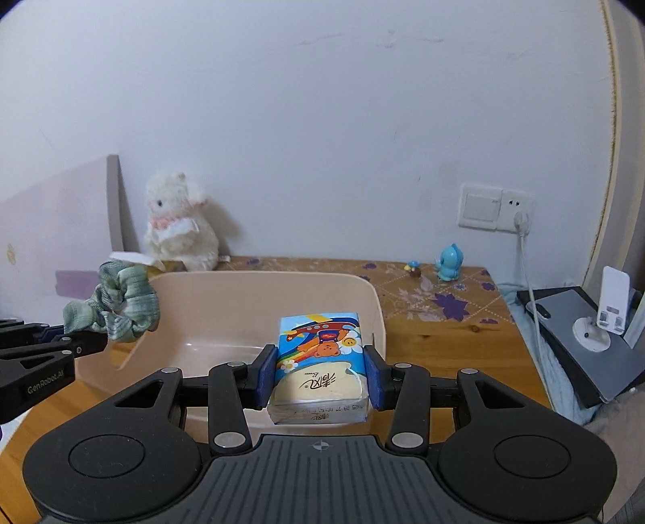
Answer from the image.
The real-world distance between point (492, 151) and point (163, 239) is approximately 657 millimeters.
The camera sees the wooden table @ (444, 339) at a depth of 412 millimeters.
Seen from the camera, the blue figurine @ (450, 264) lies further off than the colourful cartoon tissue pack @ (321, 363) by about 400 millimeters.
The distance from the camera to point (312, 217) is 609 millimeters.
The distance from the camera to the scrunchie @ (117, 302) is 198 millimeters.
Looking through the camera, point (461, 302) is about 485 millimeters away.
